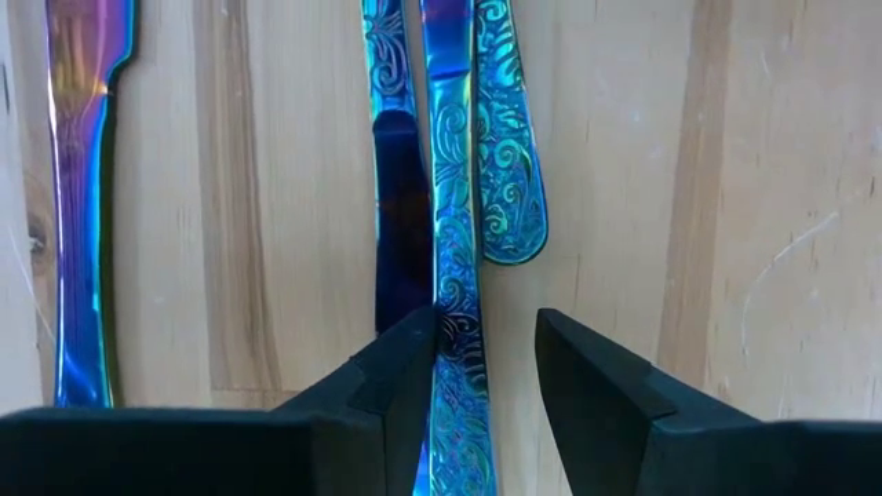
Q: Seen from the wrist camera, if the arm fetches the fork at column 84, row 207 and brings it back to the gripper's starting point, is the trip back a move to the left?
A: No.
Q: With a horizontal ruler's zero at the left edge of the photo, which has the larger reading, the engraved handle at column 455, row 248 or the fork at column 84, row 207?
A: The engraved handle.
